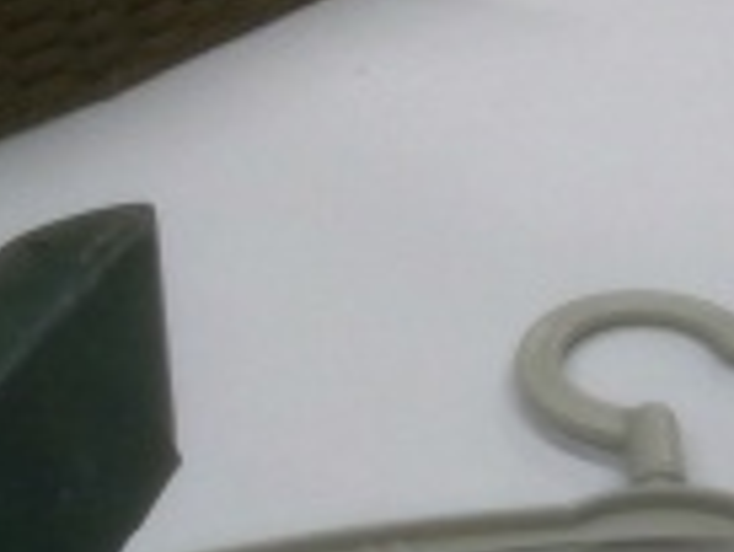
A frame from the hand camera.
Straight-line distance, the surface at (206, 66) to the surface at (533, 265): 20.3 centimeters.
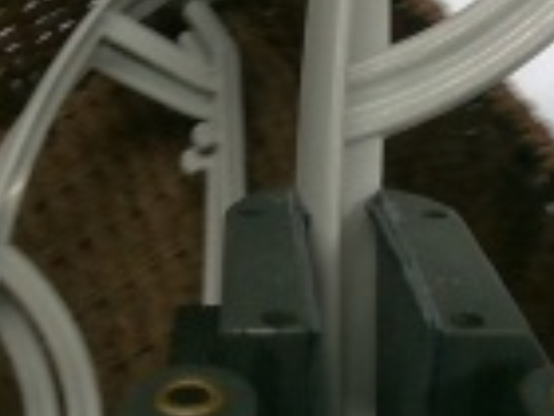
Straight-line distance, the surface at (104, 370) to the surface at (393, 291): 24.7 centimeters.
